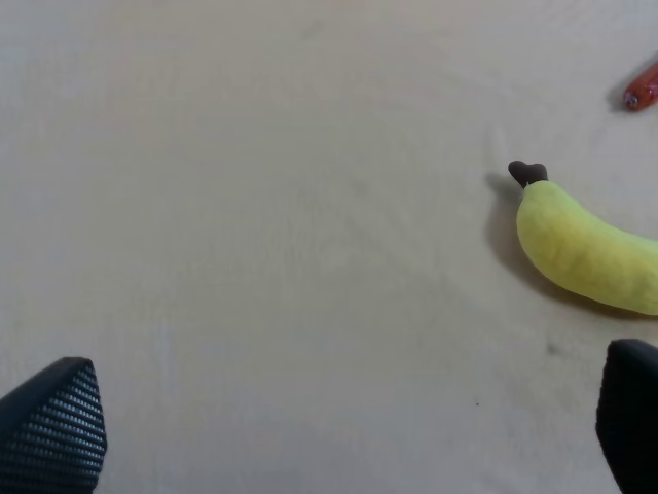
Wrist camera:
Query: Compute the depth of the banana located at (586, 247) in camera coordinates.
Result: 39.3cm
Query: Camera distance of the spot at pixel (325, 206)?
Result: 45.7cm
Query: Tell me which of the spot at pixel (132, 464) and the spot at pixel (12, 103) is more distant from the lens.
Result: The spot at pixel (12, 103)
